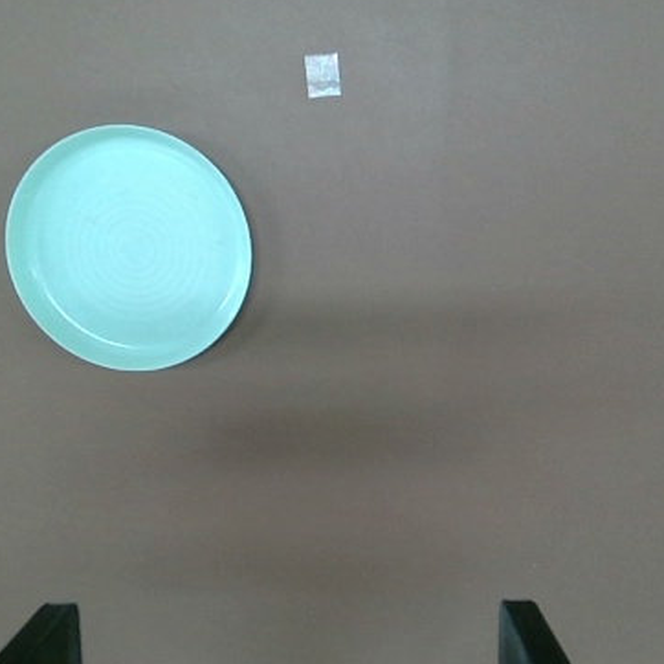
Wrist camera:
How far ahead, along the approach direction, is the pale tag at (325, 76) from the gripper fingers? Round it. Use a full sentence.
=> The remaining forward travel before the fingers are even with the pale tag at (325, 76) is 0.37m.
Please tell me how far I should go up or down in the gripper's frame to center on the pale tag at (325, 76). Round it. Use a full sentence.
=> For the arm to point straight at the pale tag at (325, 76), its up/down shift in the tool frame is 0.23m up.
